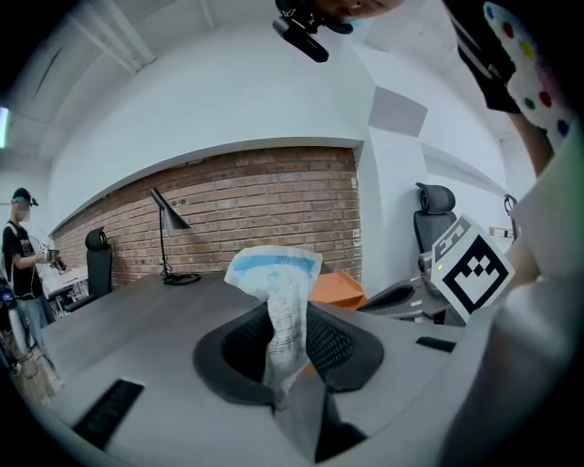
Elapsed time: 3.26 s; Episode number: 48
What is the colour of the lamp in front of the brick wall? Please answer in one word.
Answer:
Black
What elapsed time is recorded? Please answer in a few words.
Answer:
3.26 s
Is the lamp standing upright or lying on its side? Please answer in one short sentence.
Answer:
The lamp is standing upright.
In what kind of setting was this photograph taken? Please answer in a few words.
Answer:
An indoor office or workspace
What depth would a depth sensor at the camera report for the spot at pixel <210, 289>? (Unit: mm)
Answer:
around 550 mm
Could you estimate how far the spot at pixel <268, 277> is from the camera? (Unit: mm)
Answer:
around 99 mm
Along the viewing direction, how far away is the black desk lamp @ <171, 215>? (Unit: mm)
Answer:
around 580 mm
